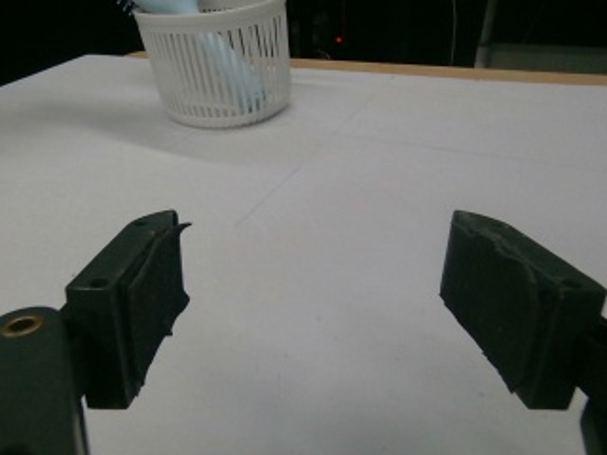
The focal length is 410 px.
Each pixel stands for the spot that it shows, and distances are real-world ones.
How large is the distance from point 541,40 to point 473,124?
139.4 centimetres

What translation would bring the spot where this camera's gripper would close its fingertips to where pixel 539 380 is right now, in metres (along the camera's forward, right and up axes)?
(-0.036, 0.040, -0.021)

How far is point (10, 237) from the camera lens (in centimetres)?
25.0

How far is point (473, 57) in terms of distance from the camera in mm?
1516

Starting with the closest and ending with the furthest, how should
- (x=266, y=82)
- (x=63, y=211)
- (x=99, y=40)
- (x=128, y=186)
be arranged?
(x=63, y=211)
(x=128, y=186)
(x=266, y=82)
(x=99, y=40)

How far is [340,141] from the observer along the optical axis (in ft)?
1.048

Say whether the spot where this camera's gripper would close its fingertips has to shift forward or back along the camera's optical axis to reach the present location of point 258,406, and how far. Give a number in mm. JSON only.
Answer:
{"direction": "forward", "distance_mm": 40}

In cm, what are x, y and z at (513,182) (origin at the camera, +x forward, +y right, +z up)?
(25.5, 12.6, 2.7)

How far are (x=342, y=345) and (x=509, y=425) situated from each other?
64 millimetres

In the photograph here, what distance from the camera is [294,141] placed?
0.326 meters

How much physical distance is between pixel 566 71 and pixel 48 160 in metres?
1.622

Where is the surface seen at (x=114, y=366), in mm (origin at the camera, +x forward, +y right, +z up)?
(66, -31, -23)

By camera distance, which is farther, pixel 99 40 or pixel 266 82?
pixel 99 40

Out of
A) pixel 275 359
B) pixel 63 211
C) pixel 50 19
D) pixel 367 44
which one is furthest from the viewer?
pixel 367 44

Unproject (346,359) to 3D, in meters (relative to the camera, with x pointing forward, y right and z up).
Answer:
(0.167, 0.017, -0.053)

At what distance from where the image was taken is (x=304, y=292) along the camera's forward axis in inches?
7.74

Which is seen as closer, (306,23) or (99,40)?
(99,40)

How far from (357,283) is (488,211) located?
0.092 meters

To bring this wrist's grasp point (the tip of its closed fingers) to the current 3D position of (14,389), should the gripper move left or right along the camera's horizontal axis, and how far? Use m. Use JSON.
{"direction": "left", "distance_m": 0.039}

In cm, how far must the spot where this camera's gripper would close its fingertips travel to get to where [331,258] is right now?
10.3

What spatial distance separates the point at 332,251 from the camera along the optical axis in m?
0.219

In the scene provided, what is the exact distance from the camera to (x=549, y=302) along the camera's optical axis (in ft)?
0.241

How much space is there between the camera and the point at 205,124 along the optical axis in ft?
1.157

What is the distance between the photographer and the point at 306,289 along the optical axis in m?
0.199

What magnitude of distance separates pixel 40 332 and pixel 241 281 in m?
0.146

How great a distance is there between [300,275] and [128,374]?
0.460ft

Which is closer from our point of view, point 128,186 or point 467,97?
point 128,186
